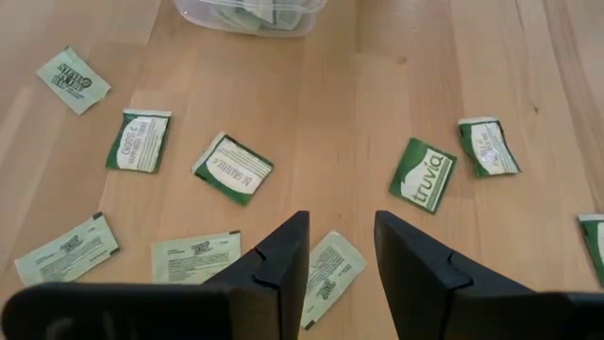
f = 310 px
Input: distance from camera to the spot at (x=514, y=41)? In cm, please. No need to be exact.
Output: 30 centimeters
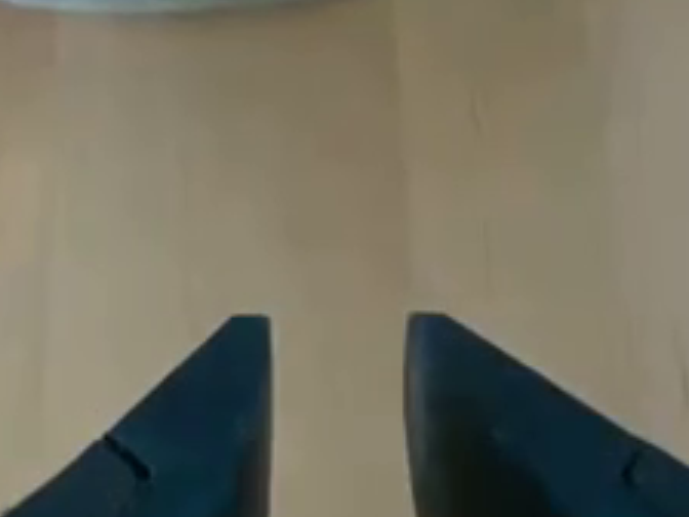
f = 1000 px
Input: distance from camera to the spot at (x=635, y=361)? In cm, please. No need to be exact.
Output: 24 centimeters
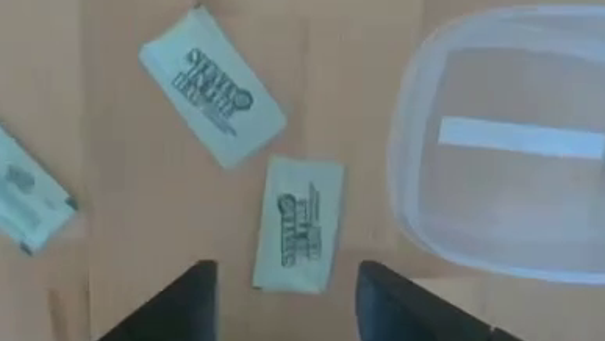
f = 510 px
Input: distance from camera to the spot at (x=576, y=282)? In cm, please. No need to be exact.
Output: 26 centimeters
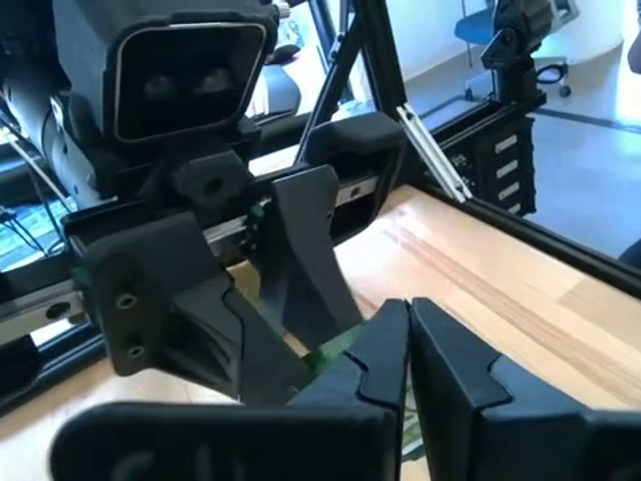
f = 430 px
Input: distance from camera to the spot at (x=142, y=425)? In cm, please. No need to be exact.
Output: 4 centimeters
